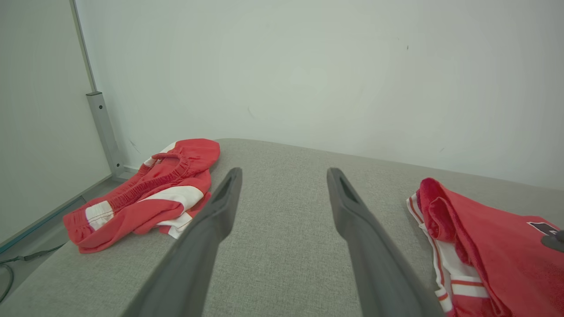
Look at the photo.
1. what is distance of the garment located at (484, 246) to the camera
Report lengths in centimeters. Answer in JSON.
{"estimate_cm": 19.5}
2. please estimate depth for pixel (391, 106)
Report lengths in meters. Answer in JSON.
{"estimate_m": 0.550}
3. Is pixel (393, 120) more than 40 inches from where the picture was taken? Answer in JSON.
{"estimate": false}
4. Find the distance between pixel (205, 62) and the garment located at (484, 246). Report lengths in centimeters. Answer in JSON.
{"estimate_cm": 67.3}
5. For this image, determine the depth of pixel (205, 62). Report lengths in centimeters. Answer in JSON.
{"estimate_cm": 58.2}
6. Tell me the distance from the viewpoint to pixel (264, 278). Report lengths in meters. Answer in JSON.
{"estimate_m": 0.203}
